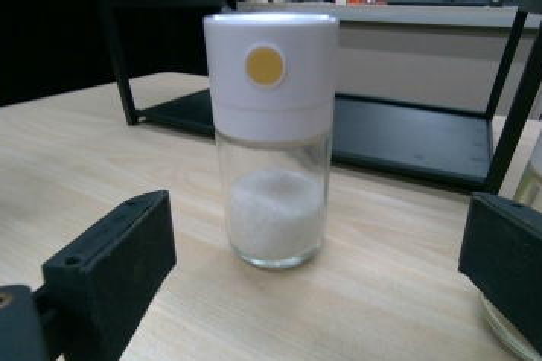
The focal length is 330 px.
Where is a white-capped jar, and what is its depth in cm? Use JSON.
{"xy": [268, 49], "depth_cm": 12.5}
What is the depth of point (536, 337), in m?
0.07
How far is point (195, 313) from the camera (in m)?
0.17
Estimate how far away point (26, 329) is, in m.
0.05
